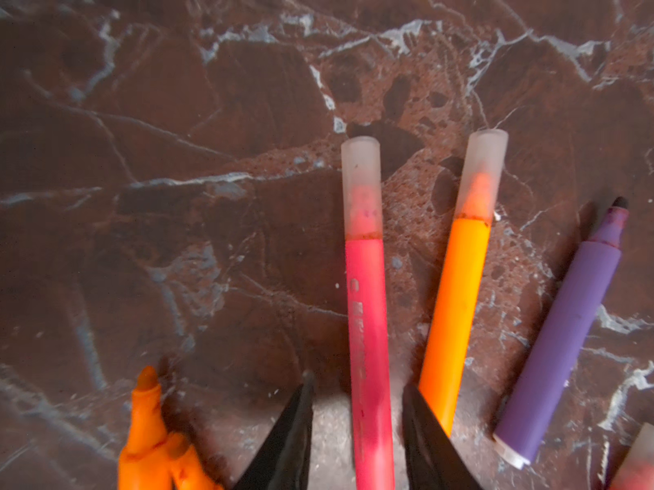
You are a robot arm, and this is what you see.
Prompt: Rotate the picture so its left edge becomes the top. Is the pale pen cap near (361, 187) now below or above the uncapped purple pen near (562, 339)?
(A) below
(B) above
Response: B

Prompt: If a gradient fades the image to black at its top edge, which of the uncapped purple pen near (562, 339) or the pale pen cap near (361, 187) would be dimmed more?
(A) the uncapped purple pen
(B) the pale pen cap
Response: B

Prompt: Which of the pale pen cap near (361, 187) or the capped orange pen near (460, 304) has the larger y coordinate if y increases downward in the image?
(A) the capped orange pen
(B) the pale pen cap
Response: A

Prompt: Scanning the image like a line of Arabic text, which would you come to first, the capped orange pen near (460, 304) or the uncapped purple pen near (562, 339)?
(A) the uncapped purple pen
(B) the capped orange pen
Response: A

